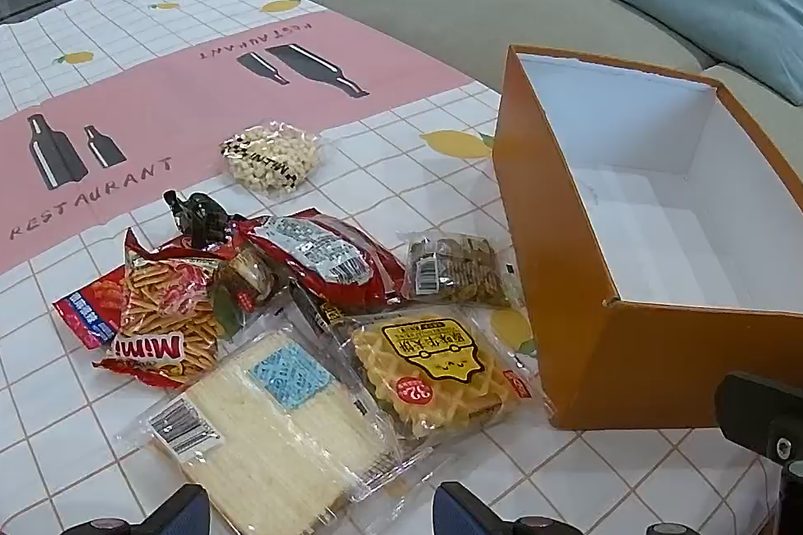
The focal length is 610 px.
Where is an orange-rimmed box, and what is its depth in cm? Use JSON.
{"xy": [678, 256], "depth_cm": 43.6}
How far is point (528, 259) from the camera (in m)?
0.405
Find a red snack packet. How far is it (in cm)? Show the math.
Location: (327, 256)
Endpoints: (267, 215), (400, 304)
Size in the image = √((400 − 267)² + (304 − 215)²) = 160 px
Real size ≈ 10.9 cm
Distance from the camera = focal length × real size / size in the image = 610 × 10.9 / 160 = 41.6 cm
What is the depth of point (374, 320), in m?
0.351
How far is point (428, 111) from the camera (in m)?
0.570
